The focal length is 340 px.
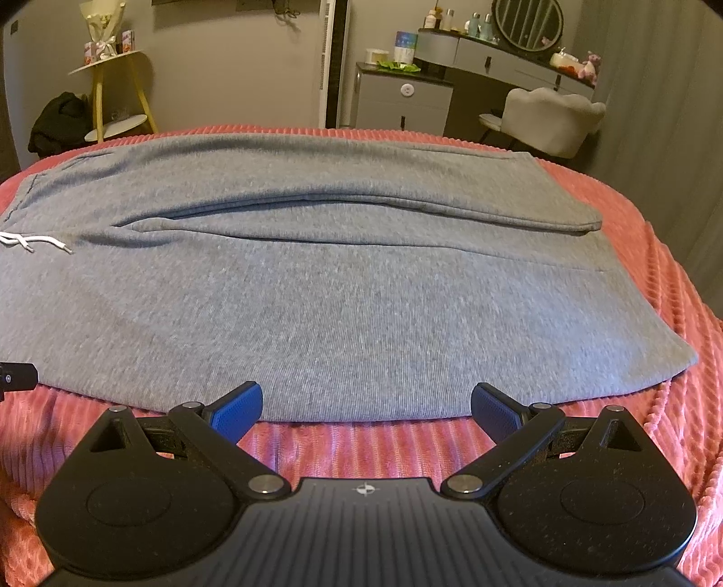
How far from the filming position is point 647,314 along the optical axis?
30.4 cm

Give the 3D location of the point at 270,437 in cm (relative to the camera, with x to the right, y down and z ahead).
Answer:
(-5.5, 7.3, 18.0)

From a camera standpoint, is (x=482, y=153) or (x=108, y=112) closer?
(x=482, y=153)

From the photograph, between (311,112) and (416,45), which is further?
(311,112)

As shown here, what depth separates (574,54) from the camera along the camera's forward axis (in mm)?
1261

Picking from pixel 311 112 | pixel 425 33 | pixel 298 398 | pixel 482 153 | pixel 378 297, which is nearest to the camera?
pixel 298 398

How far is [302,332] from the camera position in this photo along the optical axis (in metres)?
0.229

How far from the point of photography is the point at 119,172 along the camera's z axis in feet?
1.222

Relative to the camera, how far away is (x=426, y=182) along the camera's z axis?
39.3cm

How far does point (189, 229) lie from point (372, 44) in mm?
1662

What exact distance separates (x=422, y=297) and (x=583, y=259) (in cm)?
24.4

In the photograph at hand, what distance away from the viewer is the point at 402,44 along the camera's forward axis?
1.325 m

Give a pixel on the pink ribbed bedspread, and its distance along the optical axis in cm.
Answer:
(361,447), 18.5 cm

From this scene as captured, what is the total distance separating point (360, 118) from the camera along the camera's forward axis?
4.395 feet

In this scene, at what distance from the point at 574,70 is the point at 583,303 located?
1867mm

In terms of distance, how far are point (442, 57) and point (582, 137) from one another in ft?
2.424

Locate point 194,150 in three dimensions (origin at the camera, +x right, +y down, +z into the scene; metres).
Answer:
(-0.252, -0.233, 0.411)

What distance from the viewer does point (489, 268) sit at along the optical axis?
0.304 meters
